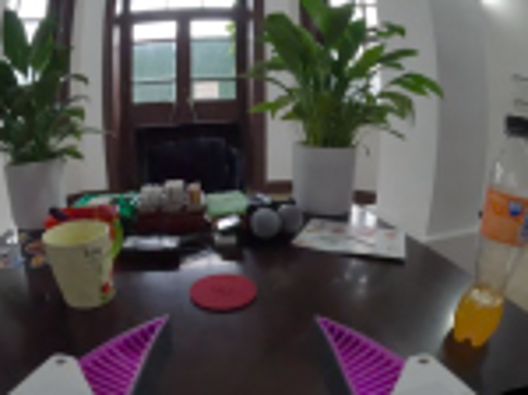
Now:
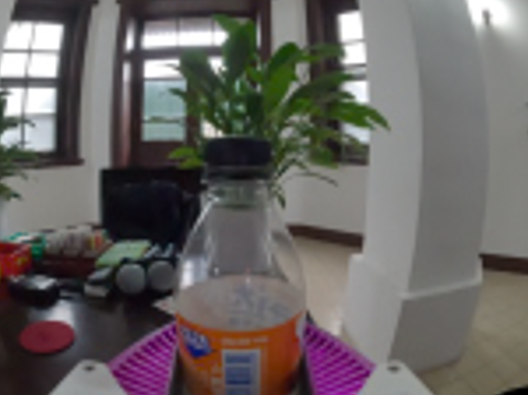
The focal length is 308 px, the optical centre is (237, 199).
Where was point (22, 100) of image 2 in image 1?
hidden
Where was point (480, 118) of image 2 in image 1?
[482, 89]
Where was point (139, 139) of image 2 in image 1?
[129, 102]
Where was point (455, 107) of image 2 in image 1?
[464, 78]
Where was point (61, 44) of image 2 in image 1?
[47, 11]
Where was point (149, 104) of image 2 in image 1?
[138, 67]
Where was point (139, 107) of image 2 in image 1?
[128, 70]
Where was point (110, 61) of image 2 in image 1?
[100, 26]
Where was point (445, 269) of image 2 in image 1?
[455, 217]
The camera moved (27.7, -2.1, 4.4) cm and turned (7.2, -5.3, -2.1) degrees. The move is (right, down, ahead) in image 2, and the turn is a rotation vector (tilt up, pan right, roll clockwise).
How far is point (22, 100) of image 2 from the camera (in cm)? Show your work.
Match in image 1: hidden, so can't triangulate
Depth by eye ~ 272.1 cm
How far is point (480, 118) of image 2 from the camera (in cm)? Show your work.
Match in image 1: (482, 89)
Lens distortion: too large to triangulate
Depth by eye ~ 92.0 cm
